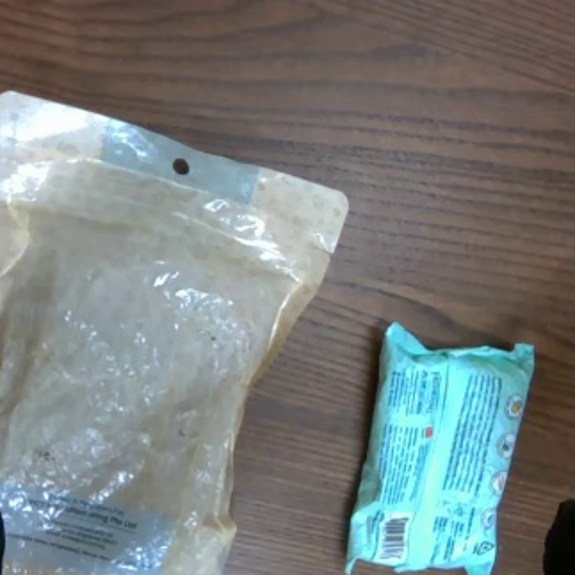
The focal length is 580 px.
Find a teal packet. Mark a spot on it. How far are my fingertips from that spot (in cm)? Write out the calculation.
Where the fingertips would meet: pixel (260, 526), depth ≈ 9.5 cm
Teal packet: pixel (453, 390), depth ≈ 27.7 cm
Forward = object depth − fingertip depth = 27.7 − 9.5 = 18.2 cm
Right of the fingertips ≈ 9.0 cm
Down from the fingertips ≈ -0.1 cm
Straight-line distance = √(forward² + right² + down²) = √(18.2² + 9.0² + (-0.1)²) = 20.3 cm
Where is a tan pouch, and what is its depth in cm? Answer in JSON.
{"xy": [164, 242], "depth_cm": 25.0}
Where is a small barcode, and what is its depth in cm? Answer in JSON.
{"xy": [394, 542], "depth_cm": 28.8}
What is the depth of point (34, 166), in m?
0.247
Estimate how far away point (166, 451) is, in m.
0.253
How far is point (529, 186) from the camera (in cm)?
30.1
